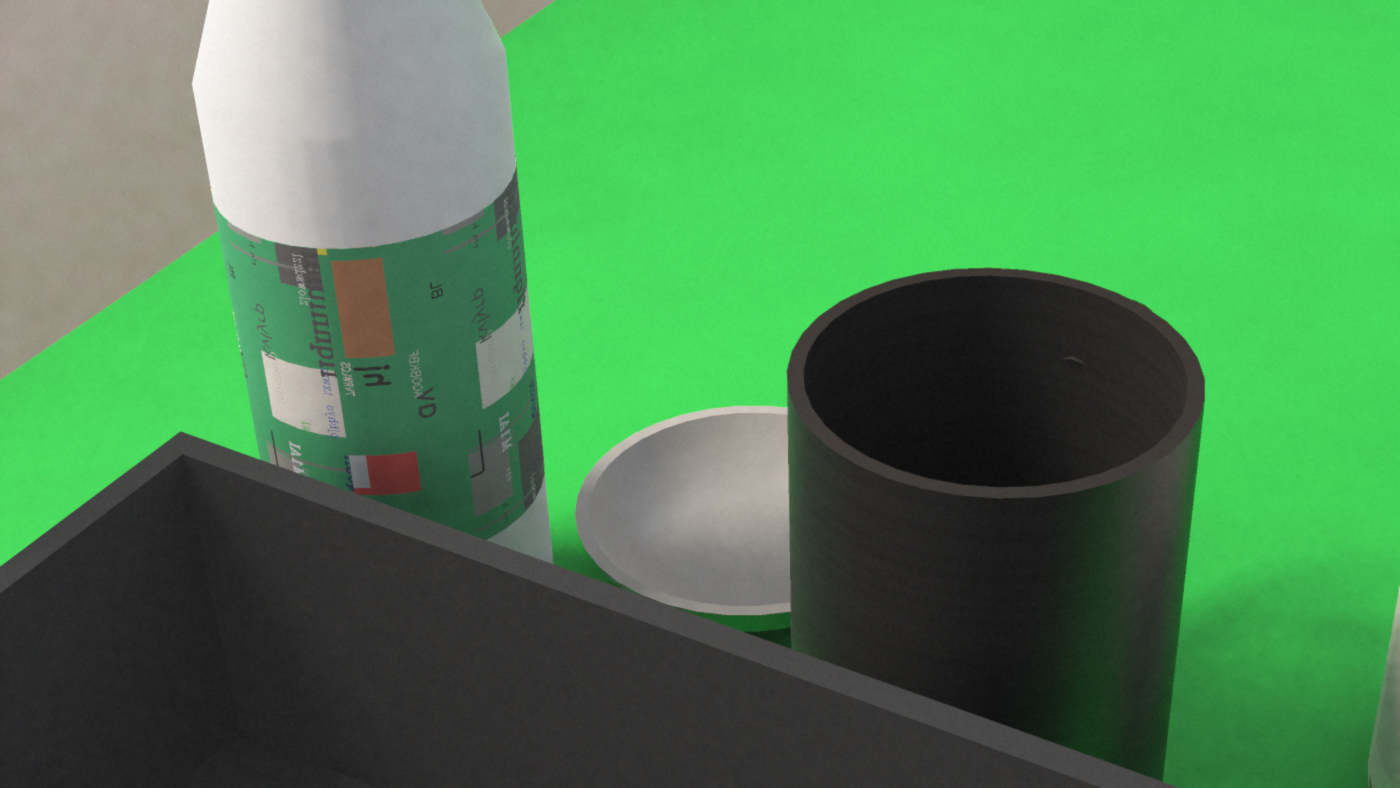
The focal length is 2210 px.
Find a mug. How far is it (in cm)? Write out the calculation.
Position in the image: (998, 564)
Edges: (789, 491), (1189, 536)
Size in pixels = √((1189 − 789)² + (536 − 491)²) = 403 px
Physical size ≈ 7.1 cm
Depth = focal length × physical size / size in pixels = 2210 × 7.1 / 403 = 38.9 cm
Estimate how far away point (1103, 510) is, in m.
0.37
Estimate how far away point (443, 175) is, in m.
0.41
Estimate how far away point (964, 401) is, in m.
0.44
